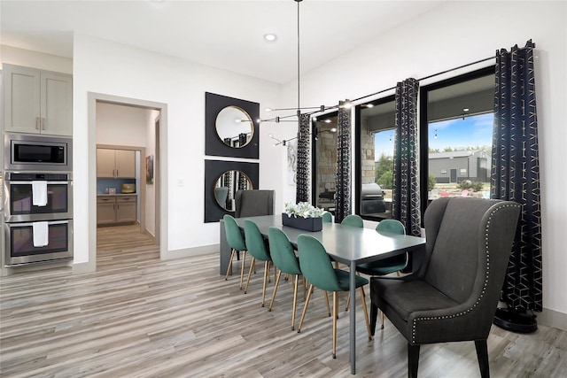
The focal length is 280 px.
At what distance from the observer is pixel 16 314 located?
8.64 ft

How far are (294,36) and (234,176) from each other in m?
2.57

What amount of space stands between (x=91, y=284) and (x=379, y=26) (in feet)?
16.0

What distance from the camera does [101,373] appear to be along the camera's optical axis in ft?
5.92

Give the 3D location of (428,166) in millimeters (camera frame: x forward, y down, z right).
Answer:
(3363, -270, 1766)

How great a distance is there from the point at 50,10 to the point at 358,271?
455 centimetres

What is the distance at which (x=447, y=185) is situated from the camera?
321 centimetres

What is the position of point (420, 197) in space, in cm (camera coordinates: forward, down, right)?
(335, 11, 166)

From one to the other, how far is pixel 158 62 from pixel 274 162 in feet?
8.76

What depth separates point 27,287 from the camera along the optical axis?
335 centimetres

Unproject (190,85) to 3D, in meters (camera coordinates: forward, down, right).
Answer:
(4.69, -1.76, -1.59)

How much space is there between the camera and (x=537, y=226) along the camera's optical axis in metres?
2.30

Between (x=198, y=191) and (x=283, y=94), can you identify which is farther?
(x=283, y=94)

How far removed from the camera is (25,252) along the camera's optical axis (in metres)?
3.80

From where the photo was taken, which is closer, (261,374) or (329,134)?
(261,374)

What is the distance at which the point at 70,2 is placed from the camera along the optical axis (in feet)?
10.2

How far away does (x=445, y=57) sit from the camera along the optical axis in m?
3.05

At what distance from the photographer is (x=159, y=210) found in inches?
181

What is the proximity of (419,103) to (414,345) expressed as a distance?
279cm

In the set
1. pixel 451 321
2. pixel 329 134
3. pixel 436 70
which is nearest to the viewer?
pixel 451 321

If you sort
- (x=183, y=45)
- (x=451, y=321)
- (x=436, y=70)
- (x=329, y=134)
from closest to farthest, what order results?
(x=451, y=321) < (x=436, y=70) < (x=183, y=45) < (x=329, y=134)

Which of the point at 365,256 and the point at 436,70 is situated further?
the point at 436,70

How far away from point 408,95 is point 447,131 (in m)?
0.62
